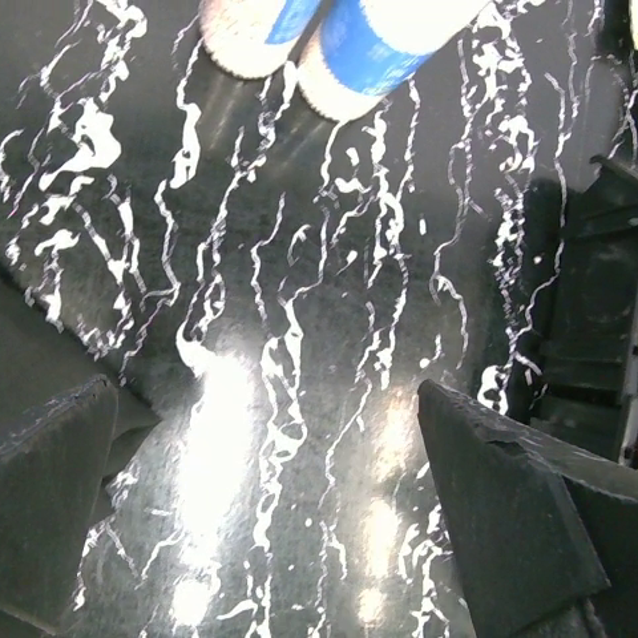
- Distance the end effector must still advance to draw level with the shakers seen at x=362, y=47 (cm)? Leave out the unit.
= 20.2
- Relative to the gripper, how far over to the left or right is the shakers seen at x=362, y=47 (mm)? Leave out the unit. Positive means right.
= 45
